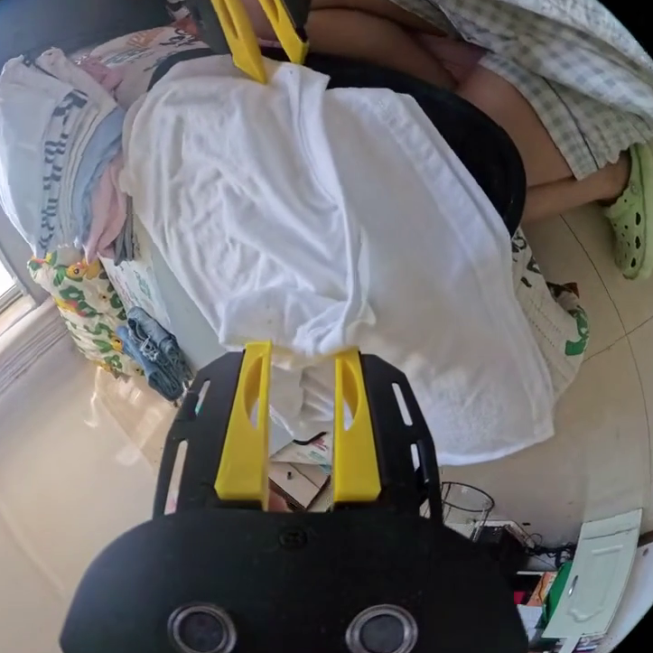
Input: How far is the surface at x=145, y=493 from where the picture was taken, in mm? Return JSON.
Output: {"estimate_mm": 1486}
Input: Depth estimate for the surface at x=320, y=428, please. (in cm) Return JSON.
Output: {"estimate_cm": 37.9}
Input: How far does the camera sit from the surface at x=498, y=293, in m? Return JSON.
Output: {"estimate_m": 0.147}
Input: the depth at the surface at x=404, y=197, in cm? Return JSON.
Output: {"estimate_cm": 14.8}
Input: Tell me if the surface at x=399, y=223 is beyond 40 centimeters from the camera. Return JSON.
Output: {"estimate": false}
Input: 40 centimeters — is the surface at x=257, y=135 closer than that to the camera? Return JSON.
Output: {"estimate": true}
